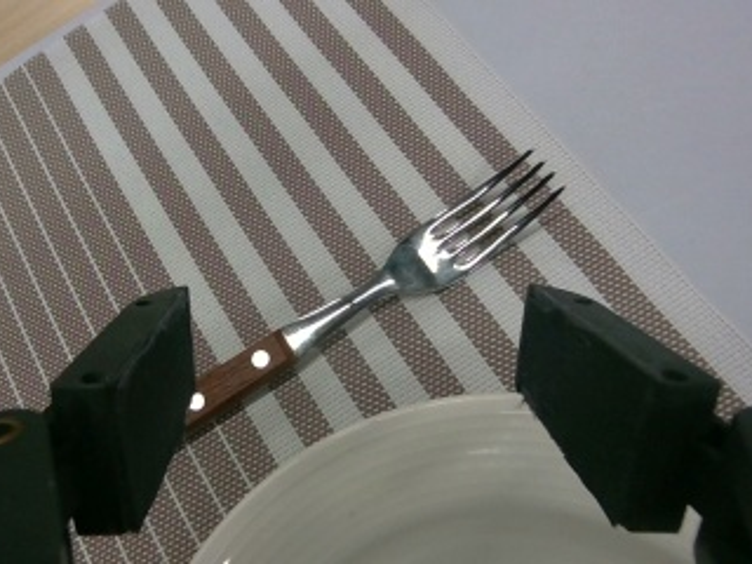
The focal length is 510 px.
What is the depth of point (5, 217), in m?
0.228
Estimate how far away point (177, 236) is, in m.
0.212
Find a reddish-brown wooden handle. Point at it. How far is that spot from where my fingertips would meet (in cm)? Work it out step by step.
Where the fingertips would meet: pixel (360, 316), depth ≈ 11.4 cm
Reddish-brown wooden handle: pixel (229, 381), depth ≈ 18.1 cm
Forward = object depth − fingertip depth = 18.1 − 11.4 = 6.7 cm
Right of the fingertips ≈ -4.1 cm
Down from the fingertips ≈ 2.8 cm
Straight-line distance = √(forward² + right² + down²) = √(6.7² + (-4.1)² + 2.8²) = 8.3 cm
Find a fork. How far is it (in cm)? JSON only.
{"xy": [464, 236], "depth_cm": 19.1}
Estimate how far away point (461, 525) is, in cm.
14.9
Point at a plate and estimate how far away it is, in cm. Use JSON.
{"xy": [442, 482], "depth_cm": 14.4}
